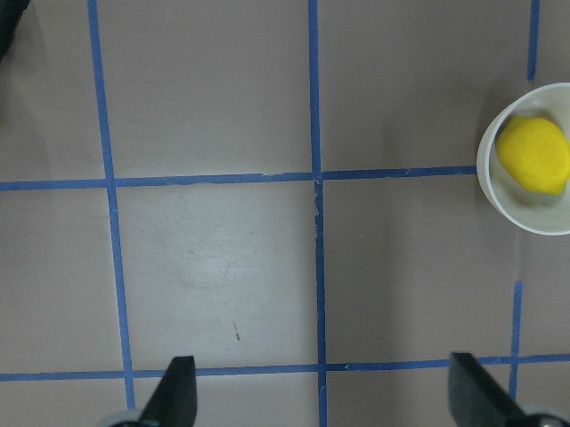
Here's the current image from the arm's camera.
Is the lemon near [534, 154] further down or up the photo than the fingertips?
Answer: up
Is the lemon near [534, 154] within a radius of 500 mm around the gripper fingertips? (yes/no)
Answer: yes
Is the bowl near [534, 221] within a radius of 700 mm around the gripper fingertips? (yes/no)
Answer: yes
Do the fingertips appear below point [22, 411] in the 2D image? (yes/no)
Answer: no
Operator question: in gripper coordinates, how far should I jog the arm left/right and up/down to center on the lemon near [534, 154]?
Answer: right: 239 mm, then up: 90 mm
